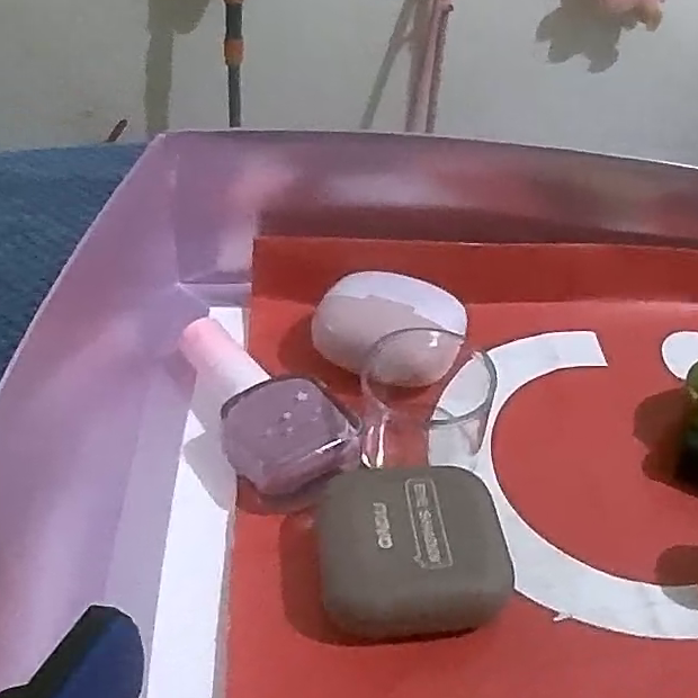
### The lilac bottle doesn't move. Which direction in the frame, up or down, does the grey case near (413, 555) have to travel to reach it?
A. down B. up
B.

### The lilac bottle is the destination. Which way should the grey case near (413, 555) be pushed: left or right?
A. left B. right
A.

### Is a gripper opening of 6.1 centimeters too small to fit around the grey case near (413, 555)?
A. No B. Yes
A.

